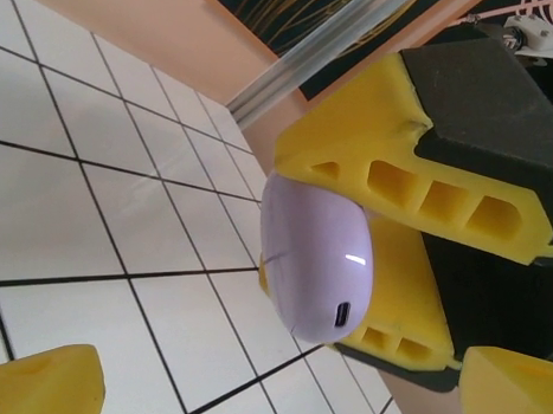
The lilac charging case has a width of 28 millimetres.
